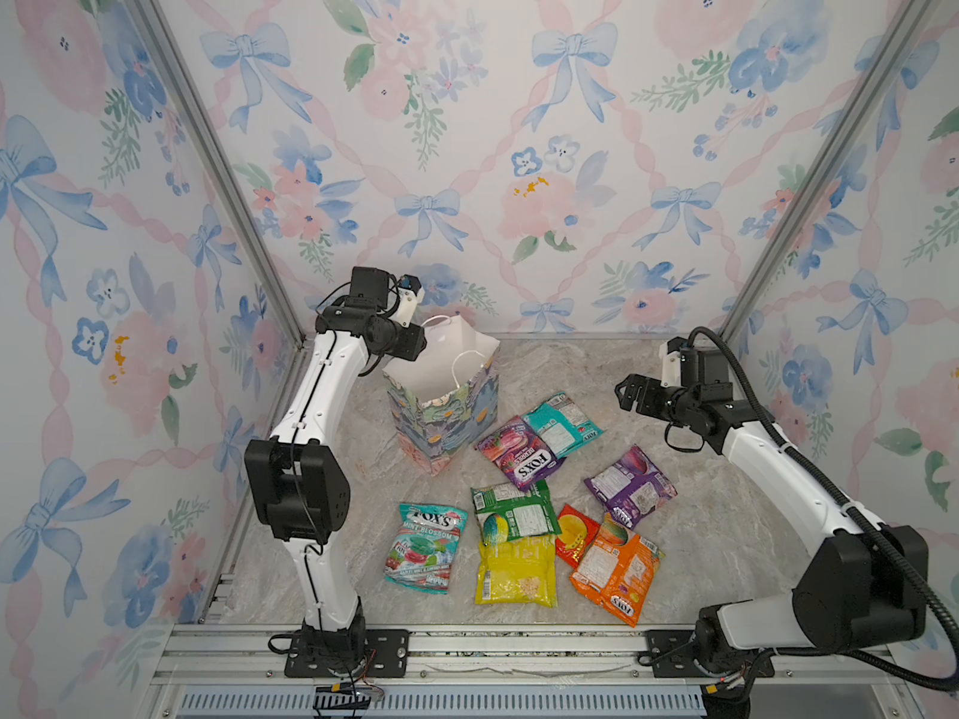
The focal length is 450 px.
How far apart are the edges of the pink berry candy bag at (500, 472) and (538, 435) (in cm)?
12.5
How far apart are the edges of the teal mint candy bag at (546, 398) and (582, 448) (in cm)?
15.1
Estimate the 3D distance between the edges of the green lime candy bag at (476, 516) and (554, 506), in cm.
16.3
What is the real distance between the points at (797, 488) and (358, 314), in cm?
58.4
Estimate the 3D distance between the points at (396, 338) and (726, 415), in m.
0.52
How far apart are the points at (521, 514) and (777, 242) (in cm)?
83.8
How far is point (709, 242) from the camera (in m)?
1.05
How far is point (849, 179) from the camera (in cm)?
85.8
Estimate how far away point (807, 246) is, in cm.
96.8
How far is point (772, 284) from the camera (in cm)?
108.6
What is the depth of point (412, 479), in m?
0.96
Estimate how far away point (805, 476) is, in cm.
50.5
